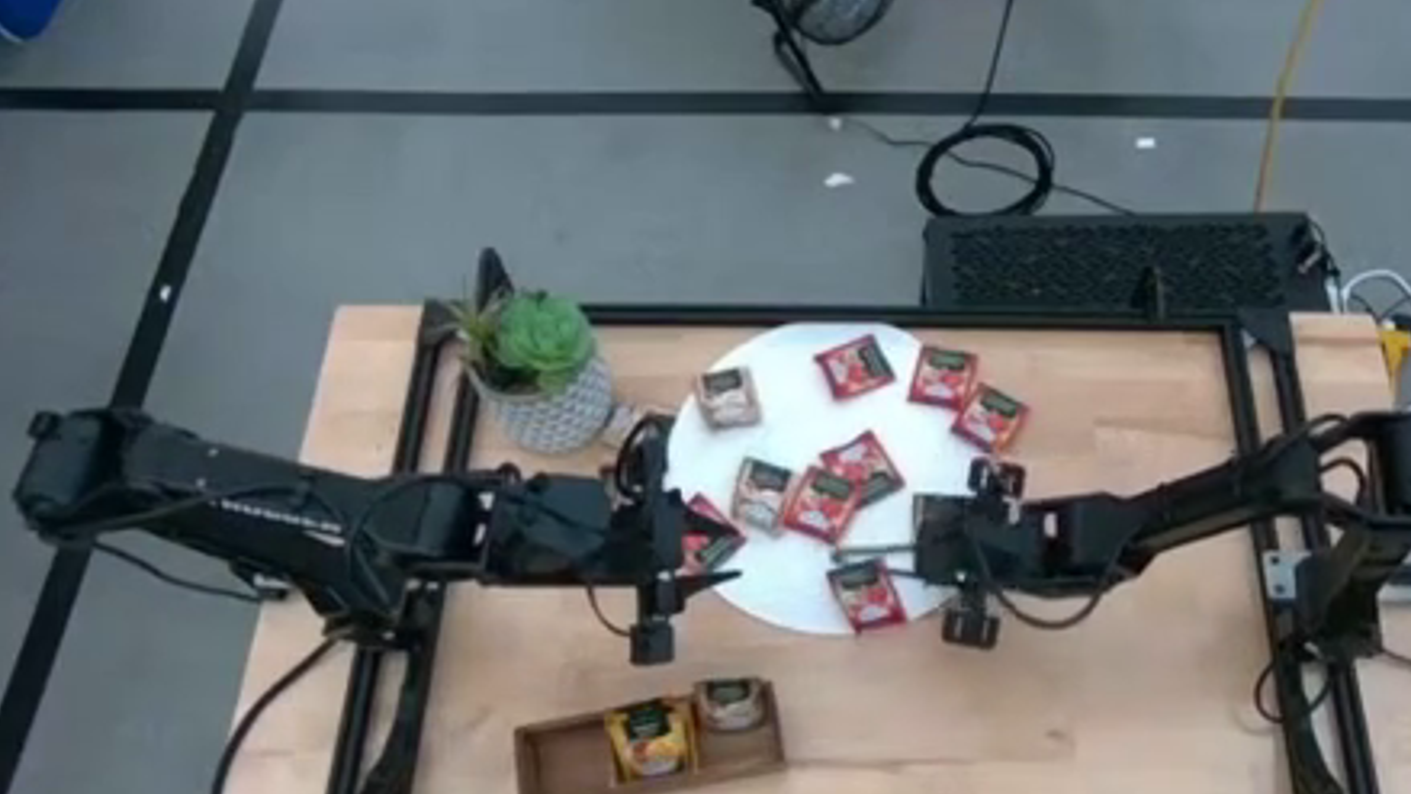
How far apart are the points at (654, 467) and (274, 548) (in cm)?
32.0
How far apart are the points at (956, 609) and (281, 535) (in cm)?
59.3
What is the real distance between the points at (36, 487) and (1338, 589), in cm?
98.3
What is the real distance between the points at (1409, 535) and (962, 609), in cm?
40.1
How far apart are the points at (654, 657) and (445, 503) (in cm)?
19.4
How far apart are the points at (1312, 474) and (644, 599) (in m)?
0.51
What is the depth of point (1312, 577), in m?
0.90
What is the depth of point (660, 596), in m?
0.81
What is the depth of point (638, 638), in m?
0.81
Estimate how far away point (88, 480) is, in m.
0.71
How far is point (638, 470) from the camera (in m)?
0.83
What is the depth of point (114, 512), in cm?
69.9
